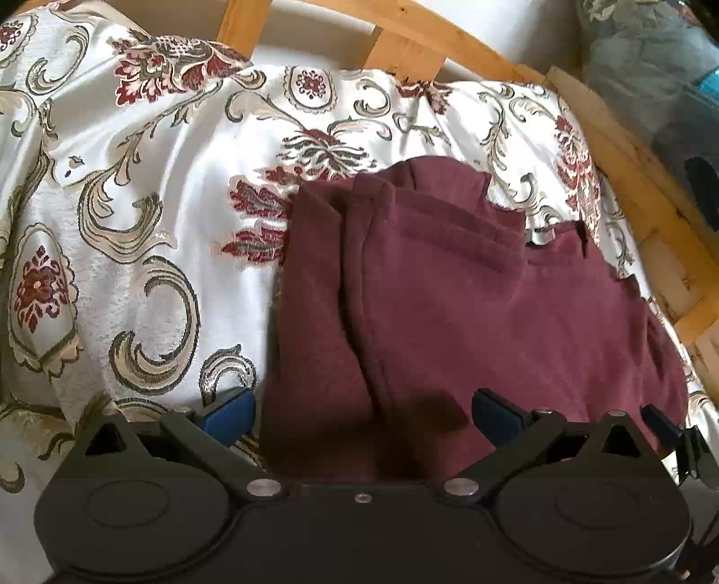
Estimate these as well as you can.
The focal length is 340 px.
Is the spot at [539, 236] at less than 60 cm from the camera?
Yes.
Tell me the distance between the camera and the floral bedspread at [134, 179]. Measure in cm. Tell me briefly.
Roughly 16.0 cm.
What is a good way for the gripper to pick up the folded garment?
Pinch a raised fold of the garment gently and lift it slowly, without catching the fabric underneath.
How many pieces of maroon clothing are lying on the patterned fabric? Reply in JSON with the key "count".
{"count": 1}
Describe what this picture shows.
A folded maroon garment lies on shiny cream fabric with a red and beige floral pattern, with wooden slats behind it and a dark gripper in the foreground.
